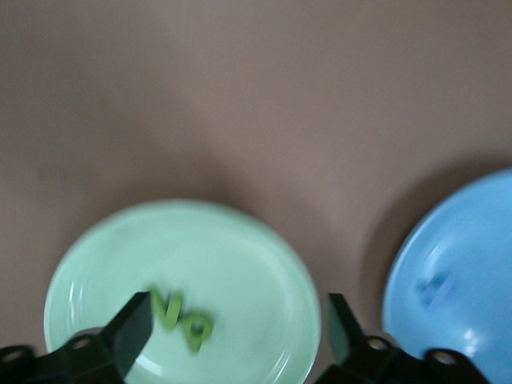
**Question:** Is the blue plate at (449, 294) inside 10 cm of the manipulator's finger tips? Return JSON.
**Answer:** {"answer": false}

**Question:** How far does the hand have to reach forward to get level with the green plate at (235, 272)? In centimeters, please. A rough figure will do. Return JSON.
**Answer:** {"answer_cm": 7}

